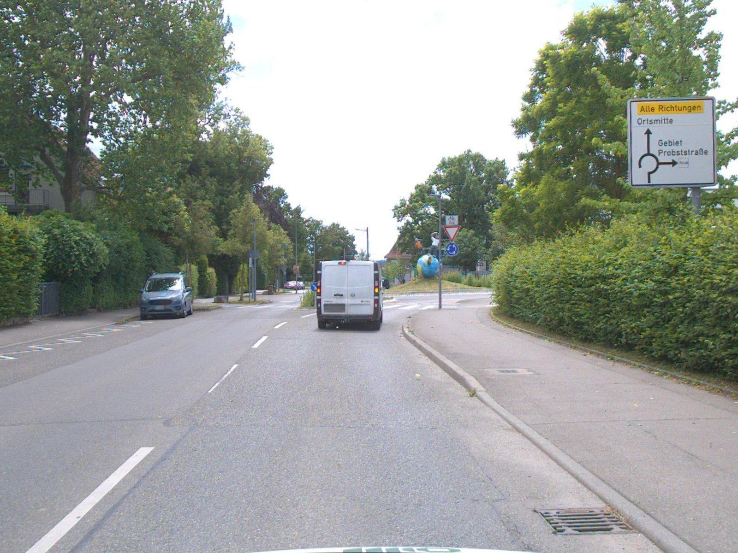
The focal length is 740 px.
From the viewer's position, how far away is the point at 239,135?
7334cm

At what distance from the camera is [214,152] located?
226 ft

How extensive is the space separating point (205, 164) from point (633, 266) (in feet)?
208

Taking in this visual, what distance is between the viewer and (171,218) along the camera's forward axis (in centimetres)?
4420

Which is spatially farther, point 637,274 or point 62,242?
point 62,242

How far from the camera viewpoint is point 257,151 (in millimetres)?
71405

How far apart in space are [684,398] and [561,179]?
17.8 meters

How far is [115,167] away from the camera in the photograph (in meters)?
40.3

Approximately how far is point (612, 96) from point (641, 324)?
7.05 meters

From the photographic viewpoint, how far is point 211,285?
2311 inches

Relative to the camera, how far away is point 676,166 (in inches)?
519

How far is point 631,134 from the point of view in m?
13.3

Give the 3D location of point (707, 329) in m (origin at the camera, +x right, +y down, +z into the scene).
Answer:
(4.59, 0.69, 10.14)

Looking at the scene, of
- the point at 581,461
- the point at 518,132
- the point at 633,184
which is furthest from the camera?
the point at 518,132

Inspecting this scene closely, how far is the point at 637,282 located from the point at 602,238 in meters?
2.77

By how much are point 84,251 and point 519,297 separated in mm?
15824

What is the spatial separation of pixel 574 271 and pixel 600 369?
13.8ft

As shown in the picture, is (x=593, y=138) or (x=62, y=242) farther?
(x=62, y=242)

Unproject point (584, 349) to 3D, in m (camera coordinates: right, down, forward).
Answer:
(4.18, 1.35, 14.53)

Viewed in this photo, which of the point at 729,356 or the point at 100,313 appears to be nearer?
the point at 729,356

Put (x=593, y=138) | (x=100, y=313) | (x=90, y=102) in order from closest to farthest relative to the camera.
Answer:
(x=593, y=138) < (x=100, y=313) < (x=90, y=102)

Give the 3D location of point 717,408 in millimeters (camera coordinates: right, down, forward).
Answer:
(3796, 1376, 8162)

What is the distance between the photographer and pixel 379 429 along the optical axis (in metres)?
7.53
